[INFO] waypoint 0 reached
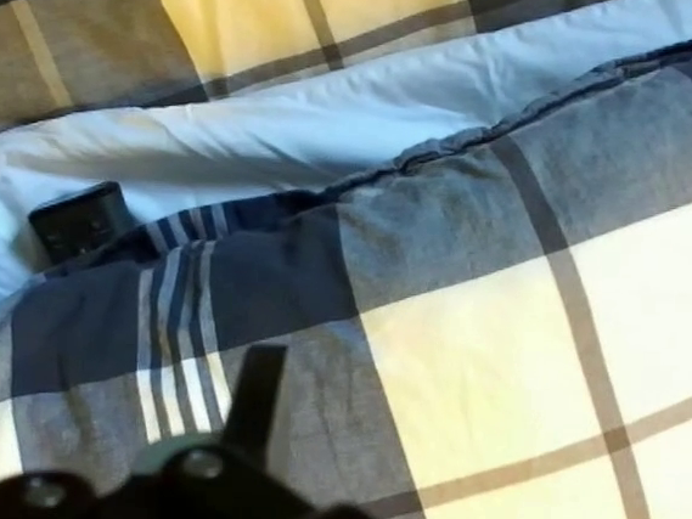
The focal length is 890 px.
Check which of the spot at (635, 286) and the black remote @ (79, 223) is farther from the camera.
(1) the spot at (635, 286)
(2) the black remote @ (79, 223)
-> 2
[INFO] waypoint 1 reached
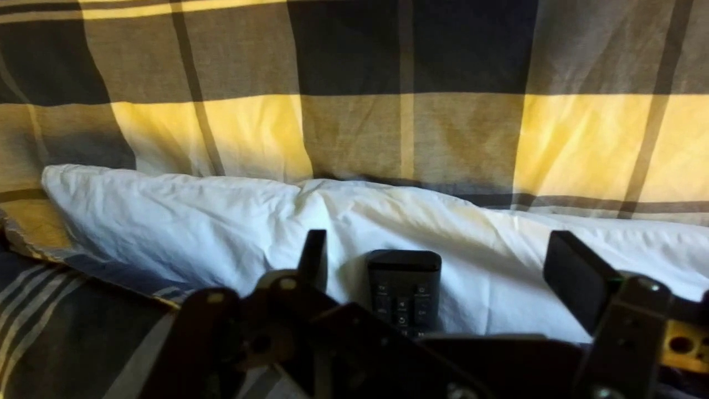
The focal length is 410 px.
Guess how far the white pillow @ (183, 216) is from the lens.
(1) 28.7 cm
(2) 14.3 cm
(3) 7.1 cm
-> 1
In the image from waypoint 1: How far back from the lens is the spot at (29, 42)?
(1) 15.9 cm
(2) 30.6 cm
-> 2
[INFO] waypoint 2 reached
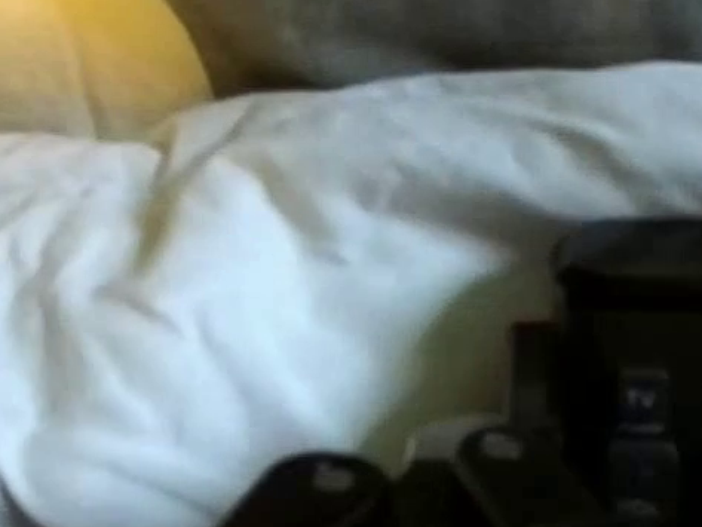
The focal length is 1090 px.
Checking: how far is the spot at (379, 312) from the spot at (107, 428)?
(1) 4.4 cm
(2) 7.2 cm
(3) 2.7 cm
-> 1
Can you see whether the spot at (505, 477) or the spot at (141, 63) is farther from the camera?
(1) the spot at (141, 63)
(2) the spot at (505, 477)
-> 1
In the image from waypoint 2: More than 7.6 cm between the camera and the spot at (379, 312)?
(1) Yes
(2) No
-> 1
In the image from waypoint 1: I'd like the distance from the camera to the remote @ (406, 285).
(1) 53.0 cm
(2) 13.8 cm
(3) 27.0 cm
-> 3
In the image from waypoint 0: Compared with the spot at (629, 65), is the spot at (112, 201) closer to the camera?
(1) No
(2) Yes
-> 1
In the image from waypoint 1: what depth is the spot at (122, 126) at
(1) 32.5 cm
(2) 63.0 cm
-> 1
